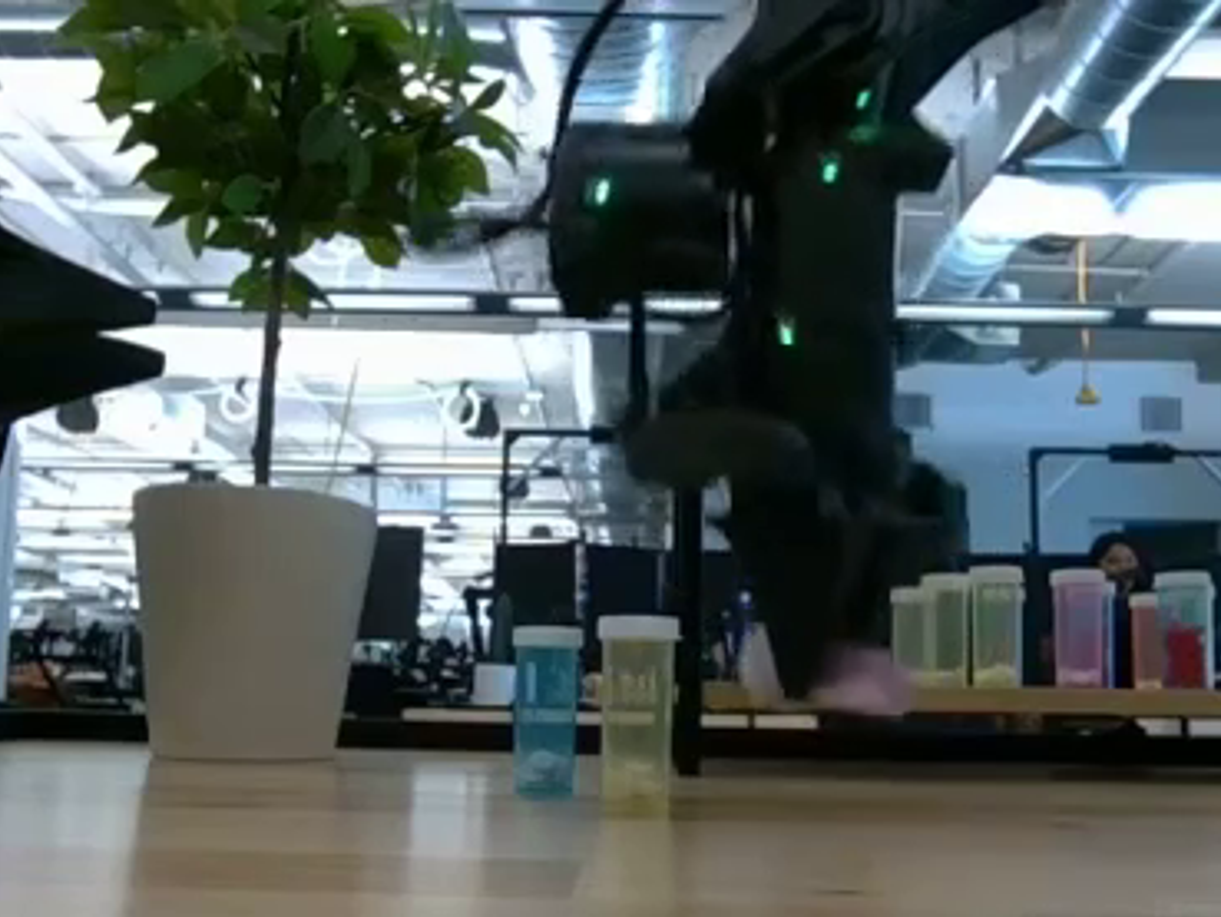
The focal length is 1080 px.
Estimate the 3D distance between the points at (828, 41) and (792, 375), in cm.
11.9
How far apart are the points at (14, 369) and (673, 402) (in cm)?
27.3
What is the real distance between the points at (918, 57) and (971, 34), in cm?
3.4
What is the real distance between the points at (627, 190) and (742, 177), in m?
0.05
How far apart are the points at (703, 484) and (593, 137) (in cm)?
17.2
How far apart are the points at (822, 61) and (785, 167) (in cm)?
3.9
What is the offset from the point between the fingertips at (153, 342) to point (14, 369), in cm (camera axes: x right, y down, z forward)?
-5.8, 1.1, 0.1
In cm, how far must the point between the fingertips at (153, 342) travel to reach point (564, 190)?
18.3
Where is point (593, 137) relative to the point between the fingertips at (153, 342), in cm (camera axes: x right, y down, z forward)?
18.2, -7.5, -2.2
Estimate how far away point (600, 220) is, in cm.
40.0
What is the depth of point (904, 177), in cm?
41.5
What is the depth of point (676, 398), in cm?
41.8
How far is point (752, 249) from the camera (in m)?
0.41
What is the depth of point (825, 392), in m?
0.39
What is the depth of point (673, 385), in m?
0.42
